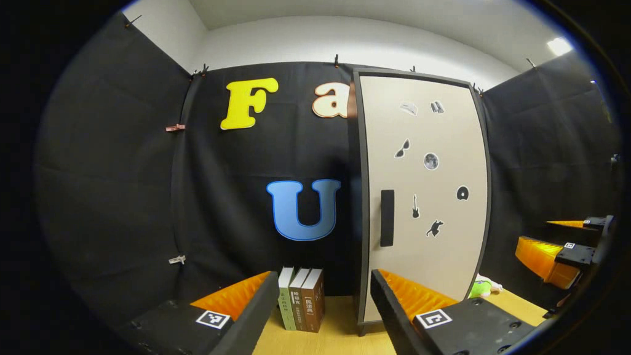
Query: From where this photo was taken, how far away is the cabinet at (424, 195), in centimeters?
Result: around 41.4 centimeters
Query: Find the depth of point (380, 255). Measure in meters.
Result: around 0.425 meters
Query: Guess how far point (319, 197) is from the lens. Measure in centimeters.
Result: around 86.1 centimeters
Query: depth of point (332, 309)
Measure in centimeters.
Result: around 67.1 centimeters
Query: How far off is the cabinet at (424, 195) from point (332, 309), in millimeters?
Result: around 683 millimeters
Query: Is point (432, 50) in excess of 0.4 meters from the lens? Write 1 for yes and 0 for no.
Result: 1
